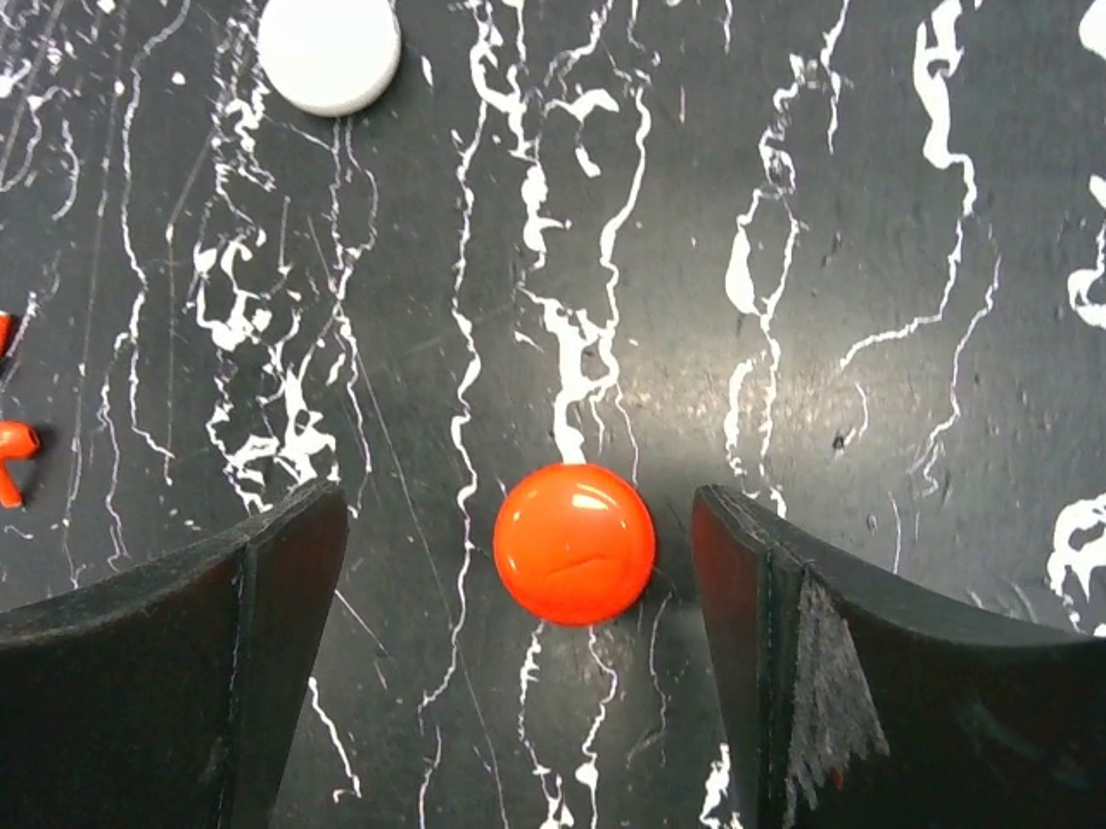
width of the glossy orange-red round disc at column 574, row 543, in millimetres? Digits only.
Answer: 48
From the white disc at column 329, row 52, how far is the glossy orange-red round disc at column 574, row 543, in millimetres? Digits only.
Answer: 186
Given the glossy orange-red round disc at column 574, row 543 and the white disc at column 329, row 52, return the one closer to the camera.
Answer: glossy orange-red round disc
